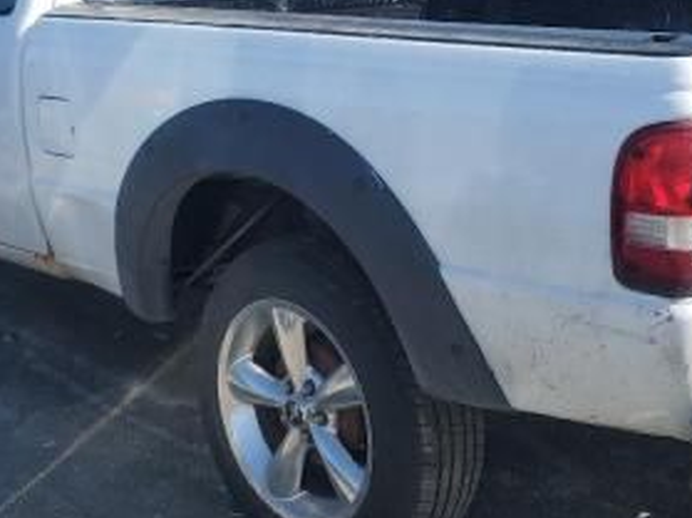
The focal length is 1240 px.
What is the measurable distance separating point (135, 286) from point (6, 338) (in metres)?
1.65

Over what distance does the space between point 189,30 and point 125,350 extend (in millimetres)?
1891

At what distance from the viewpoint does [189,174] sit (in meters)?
3.23

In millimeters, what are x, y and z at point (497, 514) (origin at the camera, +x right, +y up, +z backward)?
(426, -714, -3552)

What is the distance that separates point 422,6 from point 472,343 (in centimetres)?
252

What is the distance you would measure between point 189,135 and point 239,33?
30 centimetres

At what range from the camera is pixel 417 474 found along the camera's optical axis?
2904 mm

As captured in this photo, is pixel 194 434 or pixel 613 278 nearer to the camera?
pixel 613 278

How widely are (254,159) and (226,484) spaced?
97 centimetres

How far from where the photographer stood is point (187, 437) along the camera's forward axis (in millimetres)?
4079

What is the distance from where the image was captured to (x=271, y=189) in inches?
128

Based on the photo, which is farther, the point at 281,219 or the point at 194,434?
the point at 194,434

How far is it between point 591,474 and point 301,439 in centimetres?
101

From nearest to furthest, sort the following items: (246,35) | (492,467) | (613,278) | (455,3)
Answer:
(613,278), (246,35), (492,467), (455,3)

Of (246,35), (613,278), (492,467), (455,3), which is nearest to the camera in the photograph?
(613,278)

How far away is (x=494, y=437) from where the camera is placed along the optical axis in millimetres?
4014

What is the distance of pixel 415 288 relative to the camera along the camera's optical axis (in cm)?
270

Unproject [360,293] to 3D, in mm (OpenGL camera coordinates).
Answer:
(35, -80, -2939)

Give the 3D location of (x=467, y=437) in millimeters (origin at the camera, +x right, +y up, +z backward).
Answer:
(288, -419, -2971)

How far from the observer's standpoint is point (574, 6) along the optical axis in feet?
14.9

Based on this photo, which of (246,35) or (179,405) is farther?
(179,405)

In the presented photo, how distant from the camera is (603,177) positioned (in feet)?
7.72

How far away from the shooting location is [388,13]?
4.78 m
